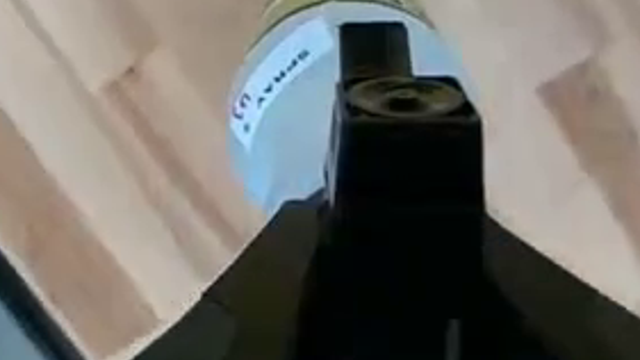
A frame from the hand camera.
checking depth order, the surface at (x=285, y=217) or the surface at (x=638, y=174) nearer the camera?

The surface at (x=285, y=217)

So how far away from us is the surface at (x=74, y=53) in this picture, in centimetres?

35.2cm

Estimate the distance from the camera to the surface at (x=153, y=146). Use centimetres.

36.3cm

